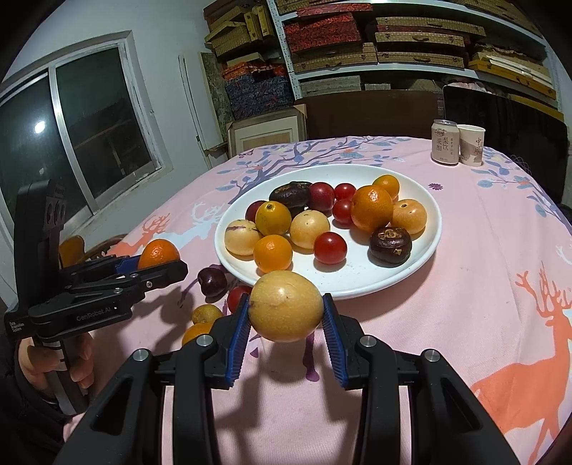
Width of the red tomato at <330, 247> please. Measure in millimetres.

29 mm

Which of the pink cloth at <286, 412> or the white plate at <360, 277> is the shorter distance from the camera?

the pink cloth

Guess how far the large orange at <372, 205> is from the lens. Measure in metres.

0.195 m

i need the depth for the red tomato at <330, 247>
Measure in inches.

7.5 in

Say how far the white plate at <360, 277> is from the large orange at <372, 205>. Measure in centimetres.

6.8 cm

